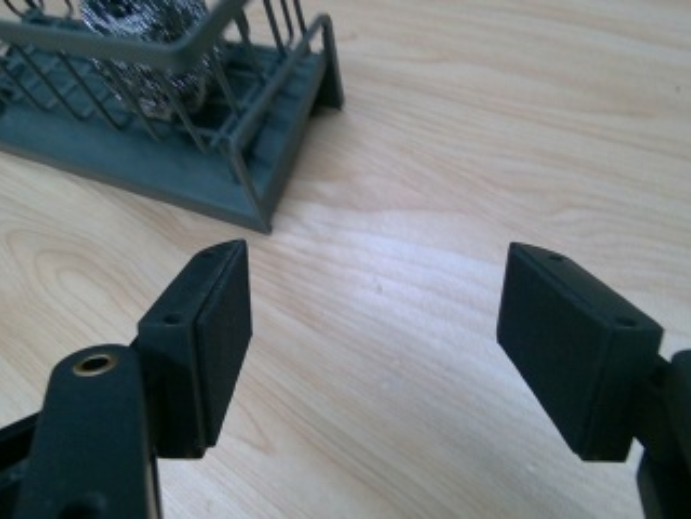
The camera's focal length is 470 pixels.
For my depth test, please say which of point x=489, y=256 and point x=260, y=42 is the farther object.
point x=260, y=42
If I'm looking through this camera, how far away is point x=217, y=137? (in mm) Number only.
219
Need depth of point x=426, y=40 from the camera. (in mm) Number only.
290
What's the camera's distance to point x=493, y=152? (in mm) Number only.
239
